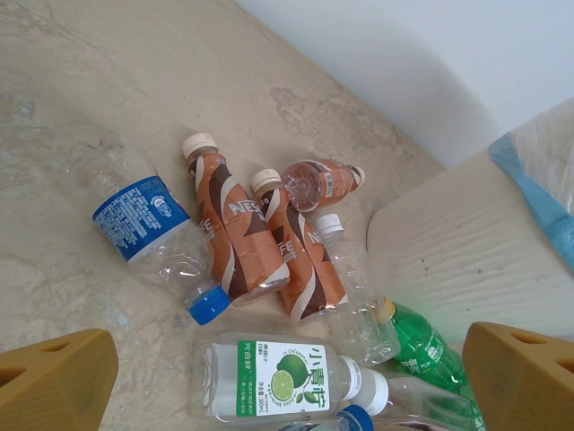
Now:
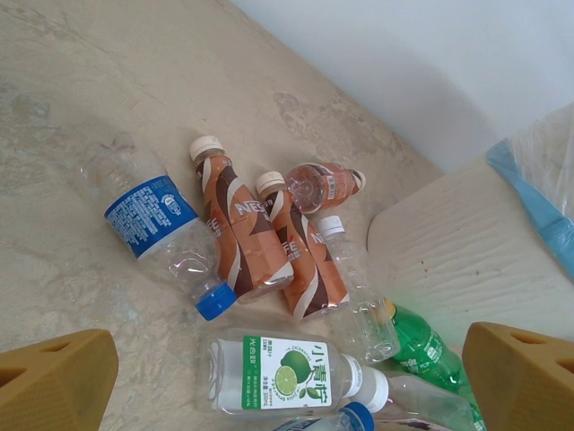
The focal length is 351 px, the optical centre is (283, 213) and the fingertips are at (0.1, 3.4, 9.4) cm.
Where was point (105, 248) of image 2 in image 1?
[94, 252]
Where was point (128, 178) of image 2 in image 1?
[116, 179]
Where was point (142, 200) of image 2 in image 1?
[130, 202]
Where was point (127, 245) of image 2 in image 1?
[117, 248]
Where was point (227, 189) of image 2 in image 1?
[220, 188]
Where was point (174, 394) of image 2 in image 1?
[167, 401]
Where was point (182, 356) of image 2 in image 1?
[175, 361]
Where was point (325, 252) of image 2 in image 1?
[322, 252]
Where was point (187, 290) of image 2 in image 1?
[180, 294]
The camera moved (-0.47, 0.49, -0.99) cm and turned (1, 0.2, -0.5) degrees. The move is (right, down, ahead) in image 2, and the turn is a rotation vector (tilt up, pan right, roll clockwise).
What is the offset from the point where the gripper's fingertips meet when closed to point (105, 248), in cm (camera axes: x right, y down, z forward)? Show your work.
Match in image 1: (94, 252)
Lens distortion: small
Without the rotation = (94, 252) rotated by (-1, -0.2, 0.5) degrees = (92, 257)
Shift in x = 92 - 105 = -13 px
Pixels from centre = 92 - 283 = -191 px
Depth = (focal length * move right - pixels from centre * move ahead) / shift = (351 * (-0.47) - (-191) * (-0.99)) / (-13) = (-164.97 - 189.09) / (-13) = -354.06 / (-13) = 27.2 cm
Right of the camera = (x - centre x) * depth / focal length = (105 - 283) * 27.2 / 351 = -13.8 cm
Down from the camera = (y - centre y) * depth / focal length = (248 - 213) * 27.2 / 351 = 2.7 cm
Offset = (right, down, depth) - fingertips = (-13.8, 2.7, 27.2) - (0.1, 3.4, 9.4) = (-13.9, -0.7, 17.8) cm
Between the fingers? no
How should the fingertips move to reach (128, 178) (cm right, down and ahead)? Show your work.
Match in image 1: (116, 179)
Lens distortion: small
Without the rotation = (116, 179) rotated by (-1, -0.2, 0.5) degrees = (115, 184)
Shift in x = 115 - 128 = -13 px
Pixels from centre = 115 - 283 = -168 px
Depth = (focal length * move right - pixels from centre * move ahead) / shift = (351 * (-0.47) - (-168) * (-0.99)) / (-13) = (-164.97 - 166.32) / (-13) = -331.29 / (-13) = 25.5 cm
Right of the camera = (x - centre x) * depth / focal length = (128 - 283) * 25.5 / 351 = -11.3 cm
Down from the camera = (y - centre y) * depth / focal length = (178 - 213) * 25.5 / 351 = -2.5 cm
Offset = (right, down, depth) - fingertips = (-11.3, -2.5, 25.5) - (0.1, 3.4, 9.4) = (-11.4, -5.9, 16.1) cm
Between the fingers? no
